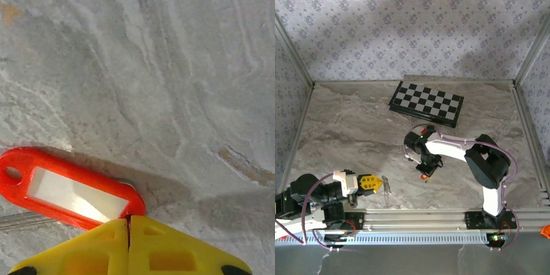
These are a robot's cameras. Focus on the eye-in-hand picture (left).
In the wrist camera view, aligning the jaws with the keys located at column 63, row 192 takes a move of 2 centimetres to the left and 1 centimetre up.
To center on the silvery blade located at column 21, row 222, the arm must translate left.
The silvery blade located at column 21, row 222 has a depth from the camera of 10 centimetres.
